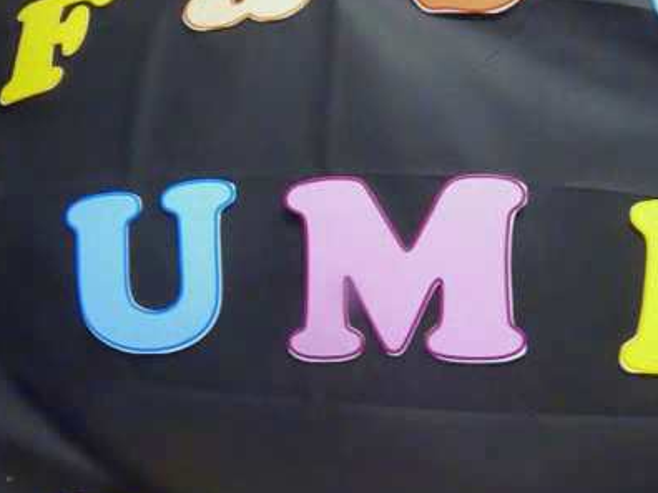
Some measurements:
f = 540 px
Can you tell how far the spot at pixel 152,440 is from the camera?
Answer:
88.5 cm
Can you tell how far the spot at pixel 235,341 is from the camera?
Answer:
84.7 cm
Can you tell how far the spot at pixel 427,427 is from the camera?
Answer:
75.2 cm
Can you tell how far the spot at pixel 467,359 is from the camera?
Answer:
75.0 cm
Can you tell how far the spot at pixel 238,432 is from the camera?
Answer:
83.5 cm
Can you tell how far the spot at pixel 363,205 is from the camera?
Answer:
80.5 cm
